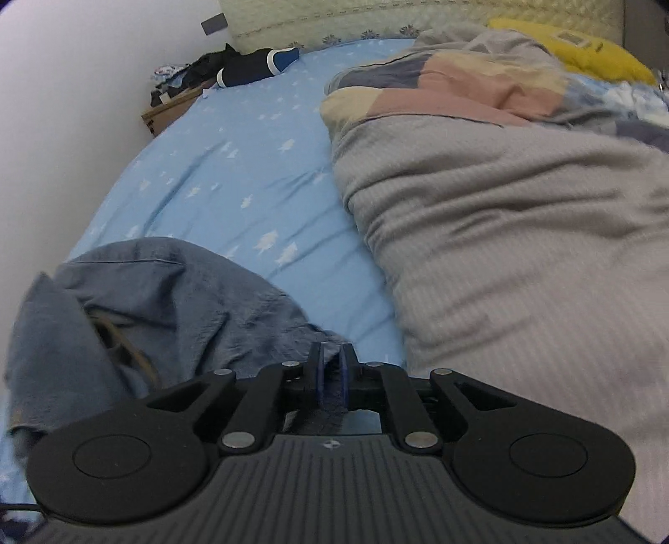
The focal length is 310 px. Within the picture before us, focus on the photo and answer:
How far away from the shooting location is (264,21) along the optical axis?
1037 millimetres

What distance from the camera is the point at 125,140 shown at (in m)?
1.147

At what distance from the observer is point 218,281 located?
23.7 centimetres

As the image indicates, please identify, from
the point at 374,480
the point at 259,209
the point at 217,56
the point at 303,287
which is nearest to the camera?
the point at 374,480

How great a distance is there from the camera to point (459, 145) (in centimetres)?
27.0

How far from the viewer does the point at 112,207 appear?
2.262 ft

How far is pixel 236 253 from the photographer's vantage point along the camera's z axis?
43.6 cm

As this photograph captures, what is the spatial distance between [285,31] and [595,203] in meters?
1.393

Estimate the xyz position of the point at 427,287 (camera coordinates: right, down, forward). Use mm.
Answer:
(76, 14, 248)

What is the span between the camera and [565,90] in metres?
0.355

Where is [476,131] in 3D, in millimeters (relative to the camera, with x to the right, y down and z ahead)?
(143, -141, 274)

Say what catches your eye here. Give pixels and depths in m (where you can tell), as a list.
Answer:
- wooden nightstand (167,112): 1.179 m
- yellow pillow (586,50)
- jeans (146,301)

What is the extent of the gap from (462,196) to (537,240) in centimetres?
7.9

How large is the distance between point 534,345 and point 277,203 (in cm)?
41.3

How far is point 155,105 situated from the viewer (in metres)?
1.197

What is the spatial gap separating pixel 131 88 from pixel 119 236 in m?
1.082

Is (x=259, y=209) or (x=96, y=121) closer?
(x=259, y=209)

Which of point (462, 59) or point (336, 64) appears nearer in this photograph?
point (462, 59)
